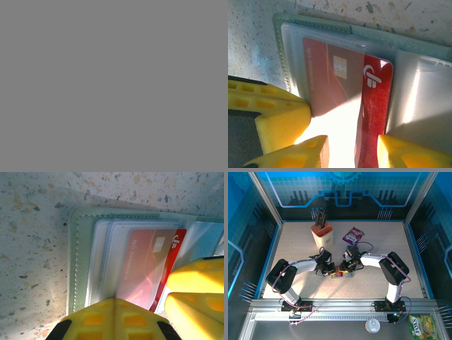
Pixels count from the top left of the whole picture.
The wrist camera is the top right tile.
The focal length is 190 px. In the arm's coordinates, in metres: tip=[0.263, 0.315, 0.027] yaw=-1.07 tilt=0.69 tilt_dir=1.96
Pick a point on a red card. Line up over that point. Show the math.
Red card: at (340, 78)
Where the gripper would land: (365, 132)
Gap right in the picture ≈ -0.018 m
Gap up in the picture ≈ 0.028 m
Picture right, in the arm's axes = (cos(yaw), sin(yaw)) = (cos(-1.07), sin(-1.07)) = (0.480, -0.877)
Picture up, in the arm's axes = (-sin(yaw), cos(yaw)) = (0.877, 0.480)
Move = gap right * picture right + gap up * picture up = -0.018 * (0.480, -0.877) + 0.028 * (0.877, 0.480) = (0.016, 0.029) m
Goal = tip + move = (0.263, 0.315) + (0.016, 0.029) = (0.279, 0.344) m
Length of the move = sqrt(0.016^2 + 0.029^2) = 0.033 m
Lined up already (within 0.02 m)? 0.033 >= 0.02, so no
